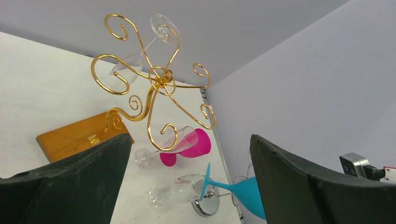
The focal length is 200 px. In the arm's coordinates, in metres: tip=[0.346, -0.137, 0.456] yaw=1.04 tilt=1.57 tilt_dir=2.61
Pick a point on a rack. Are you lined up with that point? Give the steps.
Rack: at (159, 81)
Going straight down, the gripper lands at: (28, 220)
Offset right in the image ≈ 0.038 m
Offset up in the image ≈ 0.185 m
Image right, in the arm's axes = (cos(yaw), sin(yaw)) = (cos(1.04), sin(1.04)) = (0.506, 0.862)
Image up, in the arm's axes = (-sin(yaw), cos(yaw)) = (-0.862, 0.506)
Move = offset right · image right + offset up · image up = 0.038 · (0.506, 0.862) + 0.185 · (-0.862, 0.506) = (-0.140, 0.126) m
Target = tip + move = (0.346, -0.137) + (-0.140, 0.126) = (0.206, -0.011) m
Distance to move = √((-0.140)² + 0.126²) = 0.188 m
Lined up (within 0.02 m)? 0.188 ≥ 0.02, so no
